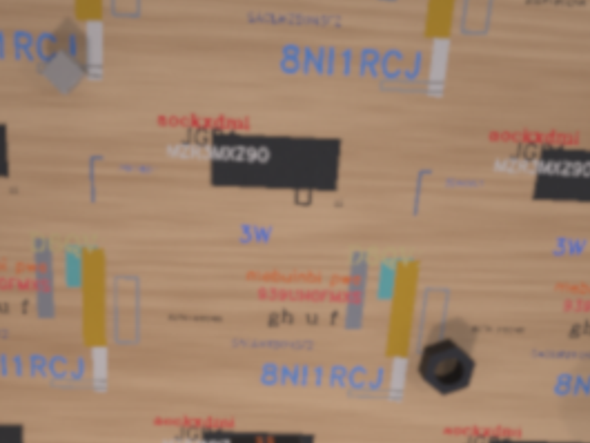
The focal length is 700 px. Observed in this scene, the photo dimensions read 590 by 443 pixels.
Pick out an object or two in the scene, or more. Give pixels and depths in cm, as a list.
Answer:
- nut (450, 379): 49.1 cm
- block (63, 72): 41.5 cm

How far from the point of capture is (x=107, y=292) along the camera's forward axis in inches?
18.24

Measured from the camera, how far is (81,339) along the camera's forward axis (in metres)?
0.468

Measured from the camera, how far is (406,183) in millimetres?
469

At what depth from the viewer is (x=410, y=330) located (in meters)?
0.491

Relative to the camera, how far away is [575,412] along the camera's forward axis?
517 mm

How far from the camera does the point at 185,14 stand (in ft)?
1.423
